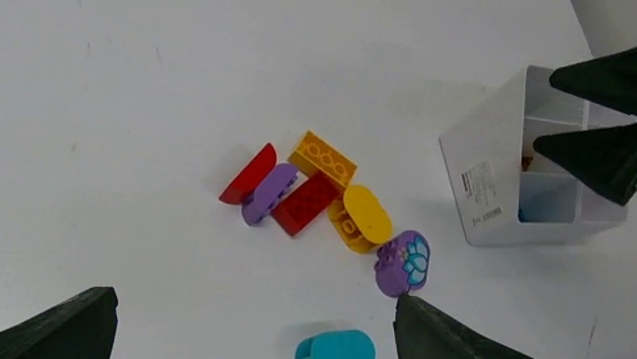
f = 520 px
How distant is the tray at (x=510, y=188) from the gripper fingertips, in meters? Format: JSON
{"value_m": 0.450}
